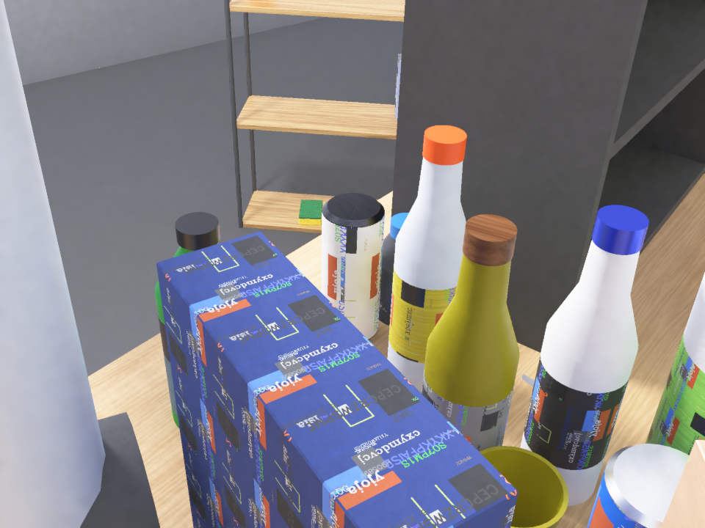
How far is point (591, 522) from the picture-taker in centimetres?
47.5

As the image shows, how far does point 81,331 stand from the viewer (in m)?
1.688

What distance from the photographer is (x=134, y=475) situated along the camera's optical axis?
1.282 ft

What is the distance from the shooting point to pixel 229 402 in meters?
0.339

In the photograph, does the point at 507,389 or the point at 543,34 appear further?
the point at 543,34

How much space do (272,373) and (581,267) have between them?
0.413 m

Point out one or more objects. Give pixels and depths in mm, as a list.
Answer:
- can (353, 257): 663 mm

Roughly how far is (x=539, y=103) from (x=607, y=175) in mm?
407

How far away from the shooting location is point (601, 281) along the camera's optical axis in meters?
0.485

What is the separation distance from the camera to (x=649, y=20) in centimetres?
85.7

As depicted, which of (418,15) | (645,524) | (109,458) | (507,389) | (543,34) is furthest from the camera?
(418,15)

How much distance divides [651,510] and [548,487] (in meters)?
0.093

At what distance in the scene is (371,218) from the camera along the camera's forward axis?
2.135 feet

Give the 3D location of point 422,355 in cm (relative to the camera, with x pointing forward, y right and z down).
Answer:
(64.1, 5.7, 7.4)

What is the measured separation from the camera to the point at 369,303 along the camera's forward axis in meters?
0.699

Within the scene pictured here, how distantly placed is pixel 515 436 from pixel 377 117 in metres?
1.390

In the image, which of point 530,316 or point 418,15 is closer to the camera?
point 418,15

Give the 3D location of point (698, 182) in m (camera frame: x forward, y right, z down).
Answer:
(0.998, 0.437, -0.103)
